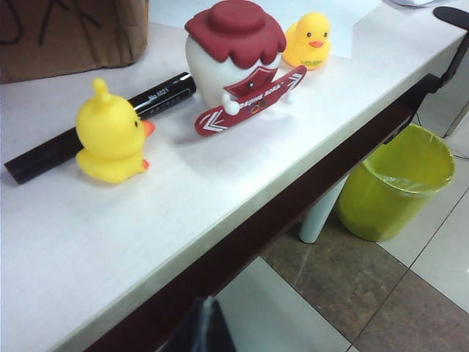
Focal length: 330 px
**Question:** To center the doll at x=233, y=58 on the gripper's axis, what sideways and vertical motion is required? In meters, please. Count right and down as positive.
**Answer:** (0.004, -0.045)

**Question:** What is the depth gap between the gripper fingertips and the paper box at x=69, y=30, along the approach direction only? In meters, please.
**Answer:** 0.205

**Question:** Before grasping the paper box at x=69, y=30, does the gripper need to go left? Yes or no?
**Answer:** yes

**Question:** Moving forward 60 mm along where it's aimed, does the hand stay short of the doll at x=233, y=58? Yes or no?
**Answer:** yes

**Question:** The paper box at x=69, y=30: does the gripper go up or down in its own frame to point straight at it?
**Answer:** up

